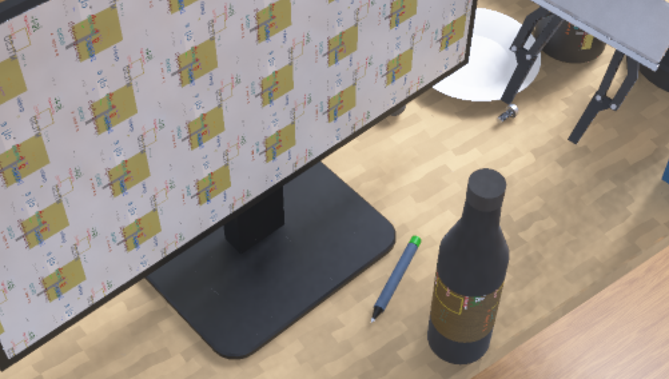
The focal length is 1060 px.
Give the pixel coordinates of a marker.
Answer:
(395, 276)

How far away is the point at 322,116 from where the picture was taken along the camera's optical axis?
0.97 metres

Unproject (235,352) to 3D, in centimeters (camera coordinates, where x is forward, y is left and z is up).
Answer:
(97.8, 8.9, -14.9)

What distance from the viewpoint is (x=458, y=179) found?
1.12 metres

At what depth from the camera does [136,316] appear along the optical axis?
3.325 ft

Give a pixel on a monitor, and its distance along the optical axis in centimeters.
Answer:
(191, 103), 83.2 centimeters

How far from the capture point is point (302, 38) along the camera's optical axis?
878mm

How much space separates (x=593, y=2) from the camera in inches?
35.27

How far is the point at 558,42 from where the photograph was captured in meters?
1.20

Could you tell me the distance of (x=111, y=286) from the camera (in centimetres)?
91.1

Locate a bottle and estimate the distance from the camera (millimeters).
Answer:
(470, 274), 870 millimeters

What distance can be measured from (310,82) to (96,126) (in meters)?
0.22

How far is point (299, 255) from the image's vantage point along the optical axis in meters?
1.04

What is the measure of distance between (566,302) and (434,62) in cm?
27.1

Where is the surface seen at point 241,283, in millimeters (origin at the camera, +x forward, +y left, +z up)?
(1025, 89, -90)
